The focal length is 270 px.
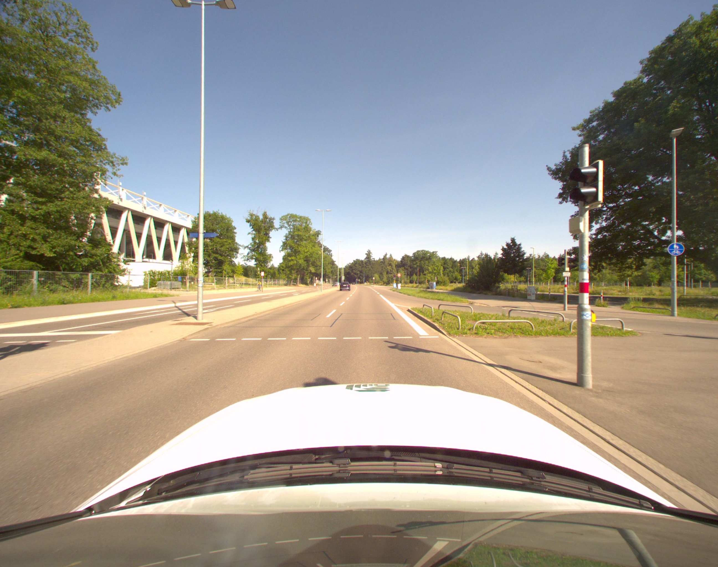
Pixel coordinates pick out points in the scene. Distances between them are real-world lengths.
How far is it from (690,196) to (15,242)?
42.1 meters

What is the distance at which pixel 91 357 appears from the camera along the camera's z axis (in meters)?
5.71

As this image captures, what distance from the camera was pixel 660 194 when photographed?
17.0 meters

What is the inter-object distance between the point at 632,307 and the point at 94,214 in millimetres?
38273

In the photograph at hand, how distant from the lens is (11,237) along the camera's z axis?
18.6m

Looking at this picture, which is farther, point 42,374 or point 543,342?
point 543,342

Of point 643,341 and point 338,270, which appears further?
point 338,270

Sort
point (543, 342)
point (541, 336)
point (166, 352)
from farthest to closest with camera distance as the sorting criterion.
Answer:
point (541, 336), point (543, 342), point (166, 352)

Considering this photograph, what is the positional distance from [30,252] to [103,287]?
218 inches

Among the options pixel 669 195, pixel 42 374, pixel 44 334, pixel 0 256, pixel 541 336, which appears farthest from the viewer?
pixel 0 256

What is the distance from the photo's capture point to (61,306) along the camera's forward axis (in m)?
16.0

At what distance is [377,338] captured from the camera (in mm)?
7367

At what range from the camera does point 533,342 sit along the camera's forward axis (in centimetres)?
677

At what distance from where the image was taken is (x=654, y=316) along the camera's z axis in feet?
41.6

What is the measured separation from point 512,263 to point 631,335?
2553 cm

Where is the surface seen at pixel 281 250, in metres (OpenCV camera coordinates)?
(-24.28, -9.04, 78.53)

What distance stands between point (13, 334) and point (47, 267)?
1832 centimetres

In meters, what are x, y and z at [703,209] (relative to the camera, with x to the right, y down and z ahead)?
(18.28, -3.83, 14.45)

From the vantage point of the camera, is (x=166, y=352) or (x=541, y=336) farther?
(x=541, y=336)

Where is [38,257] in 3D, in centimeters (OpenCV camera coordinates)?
(-2427, -182, 2006)

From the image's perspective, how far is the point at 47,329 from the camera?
378 inches

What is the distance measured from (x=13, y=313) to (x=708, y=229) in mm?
35369

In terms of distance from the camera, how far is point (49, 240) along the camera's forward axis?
1959 cm
